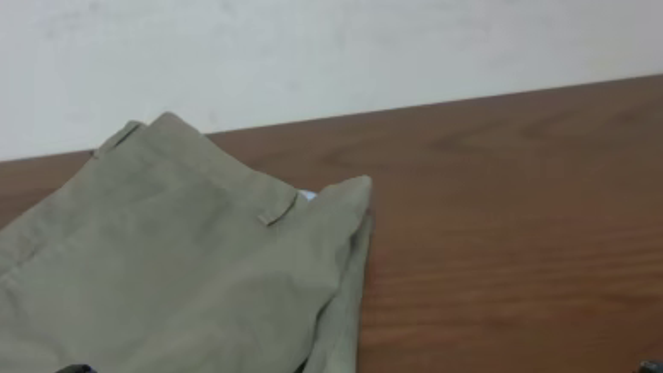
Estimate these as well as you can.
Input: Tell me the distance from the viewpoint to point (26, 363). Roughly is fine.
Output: about 29 cm
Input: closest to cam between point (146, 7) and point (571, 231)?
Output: point (571, 231)
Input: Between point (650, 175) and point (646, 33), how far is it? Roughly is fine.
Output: about 25 cm
